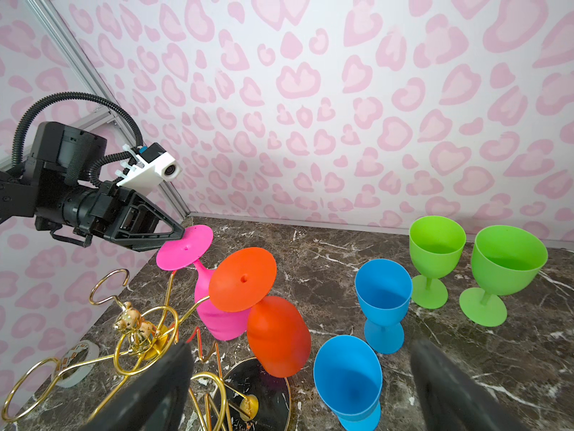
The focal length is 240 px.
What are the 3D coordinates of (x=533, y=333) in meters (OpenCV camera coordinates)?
(0.428, 0.190, 0.389)

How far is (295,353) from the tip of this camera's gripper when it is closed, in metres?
0.248

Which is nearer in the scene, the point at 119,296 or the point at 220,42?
the point at 220,42

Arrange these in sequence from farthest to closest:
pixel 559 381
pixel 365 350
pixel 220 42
pixel 220 42, pixel 559 381, pixel 365 350

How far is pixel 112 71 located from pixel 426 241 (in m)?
0.882

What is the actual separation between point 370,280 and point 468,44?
1.276 ft

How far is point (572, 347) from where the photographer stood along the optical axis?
36.2 centimetres

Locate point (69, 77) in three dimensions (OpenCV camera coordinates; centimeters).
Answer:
(-57.9, -34.8, 68.1)

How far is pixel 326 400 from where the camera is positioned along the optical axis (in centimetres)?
29.0

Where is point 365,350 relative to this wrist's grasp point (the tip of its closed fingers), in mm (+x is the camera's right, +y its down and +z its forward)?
(101, 117, 220)

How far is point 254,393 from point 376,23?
25.53 inches

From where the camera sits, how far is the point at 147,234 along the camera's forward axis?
33.2 cm

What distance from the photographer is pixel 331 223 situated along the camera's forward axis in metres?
0.712

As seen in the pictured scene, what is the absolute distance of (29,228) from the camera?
25.18 inches

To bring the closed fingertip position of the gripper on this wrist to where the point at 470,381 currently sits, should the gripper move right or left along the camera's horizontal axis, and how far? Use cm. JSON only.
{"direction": "right", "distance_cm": 5.0}

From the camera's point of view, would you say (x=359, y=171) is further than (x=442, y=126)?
Yes

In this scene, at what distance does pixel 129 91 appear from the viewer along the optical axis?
713 millimetres

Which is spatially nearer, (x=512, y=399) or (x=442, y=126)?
(x=512, y=399)

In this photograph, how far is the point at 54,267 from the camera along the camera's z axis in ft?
2.245

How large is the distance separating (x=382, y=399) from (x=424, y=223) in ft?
0.951

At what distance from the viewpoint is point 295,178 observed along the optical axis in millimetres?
685

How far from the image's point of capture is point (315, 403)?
0.418 meters

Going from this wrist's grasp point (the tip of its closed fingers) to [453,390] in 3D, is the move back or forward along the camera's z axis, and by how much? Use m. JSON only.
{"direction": "back", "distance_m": 0.028}

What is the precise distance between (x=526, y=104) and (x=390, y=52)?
9.44 inches

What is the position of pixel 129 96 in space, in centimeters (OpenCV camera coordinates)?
(-45.2, -32.2, 72.6)

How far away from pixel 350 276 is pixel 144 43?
0.719 metres

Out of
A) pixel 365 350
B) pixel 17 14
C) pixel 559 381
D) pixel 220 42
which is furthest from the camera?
pixel 17 14
